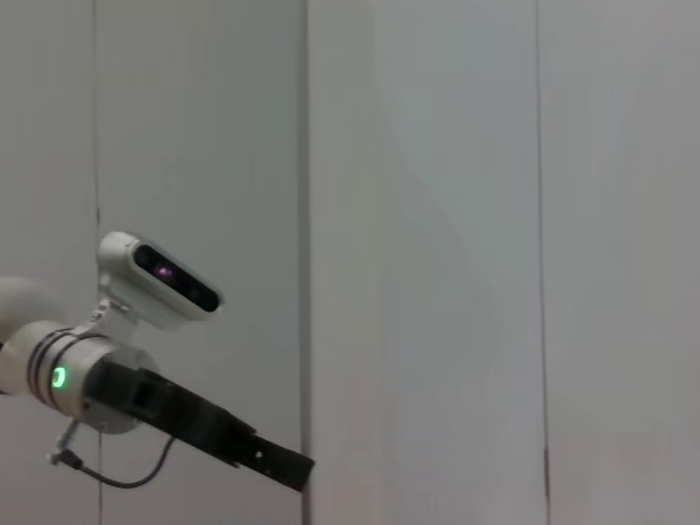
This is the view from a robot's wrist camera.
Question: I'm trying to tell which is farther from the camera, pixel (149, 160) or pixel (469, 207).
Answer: pixel (149, 160)

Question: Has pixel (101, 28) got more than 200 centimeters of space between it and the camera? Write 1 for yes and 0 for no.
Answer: 0

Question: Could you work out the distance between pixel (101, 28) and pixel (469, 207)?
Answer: 86 centimeters

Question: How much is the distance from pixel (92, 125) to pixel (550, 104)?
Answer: 95 centimeters

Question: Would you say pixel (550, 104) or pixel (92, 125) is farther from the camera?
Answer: pixel (92, 125)

